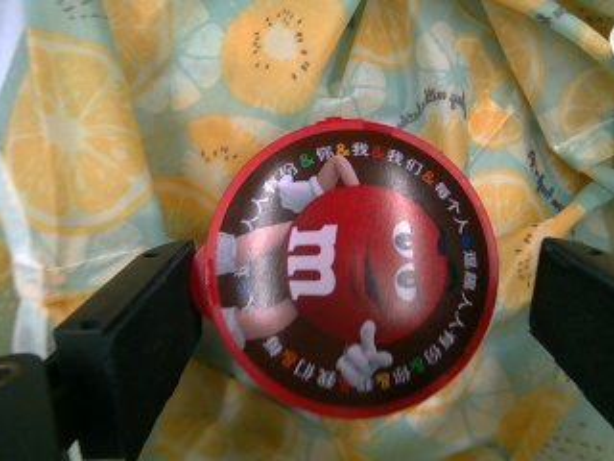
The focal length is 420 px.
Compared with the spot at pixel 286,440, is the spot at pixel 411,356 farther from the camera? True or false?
false
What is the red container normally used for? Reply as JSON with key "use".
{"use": "holding candy"}
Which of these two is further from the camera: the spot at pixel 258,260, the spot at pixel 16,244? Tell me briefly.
The spot at pixel 16,244 is the farther one.
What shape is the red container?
Round, like a disc
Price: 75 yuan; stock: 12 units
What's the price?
The price is 75 yuan.
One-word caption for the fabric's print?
Fruit
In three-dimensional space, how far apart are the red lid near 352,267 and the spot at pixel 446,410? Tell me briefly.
It comes to 0.112m.
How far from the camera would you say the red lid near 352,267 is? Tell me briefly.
Approximately 0.073m.
